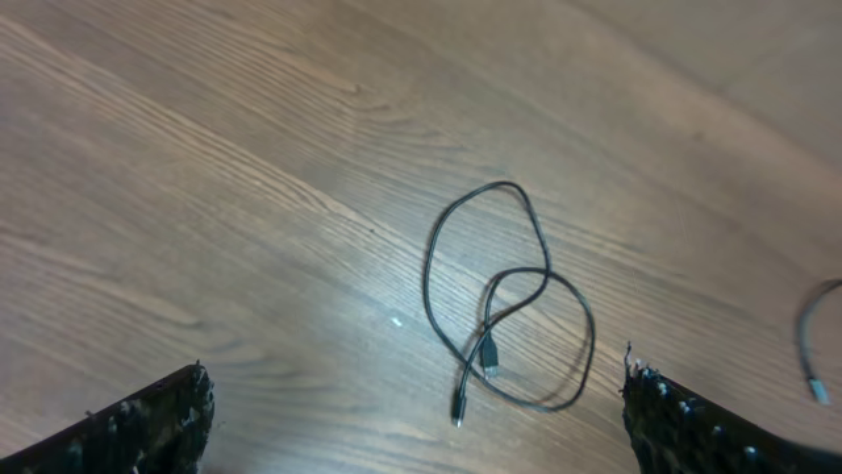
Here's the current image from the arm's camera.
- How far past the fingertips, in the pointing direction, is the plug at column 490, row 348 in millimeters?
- ~273mm
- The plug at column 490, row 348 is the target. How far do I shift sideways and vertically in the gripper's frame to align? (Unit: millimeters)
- 69mm right / 222mm down
